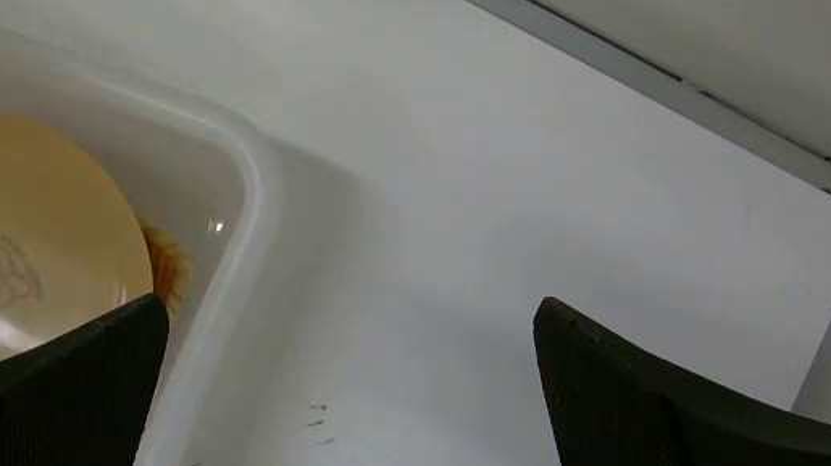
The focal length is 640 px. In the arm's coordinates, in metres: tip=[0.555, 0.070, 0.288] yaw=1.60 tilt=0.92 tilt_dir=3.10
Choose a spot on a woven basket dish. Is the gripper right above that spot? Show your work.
Woven basket dish: pixel (171, 263)
Going straight down, the gripper lands at: (332, 276)
Offset right in the image ≈ -0.093 m
Offset up in the image ≈ 0.009 m
Image right, in the arm's axes = (cos(yaw), sin(yaw)) = (cos(1.60), sin(1.60)) = (-0.029, 1.000)
Image up, in the arm's axes = (-sin(yaw), cos(yaw)) = (-1.000, -0.029)
Move = offset right × image right + offset up × image up = -0.093 × (-0.029, 1.000) + 0.009 × (-1.000, -0.029) = (-0.006, -0.093) m
Goal = tip + move = (0.555, 0.070) + (-0.006, -0.093) = (0.549, -0.023) m
Length of the move = √((-0.006)² + (-0.093)²) = 0.093 m
Lined up (within 0.02 m)? 0.093 ≥ 0.02, so no
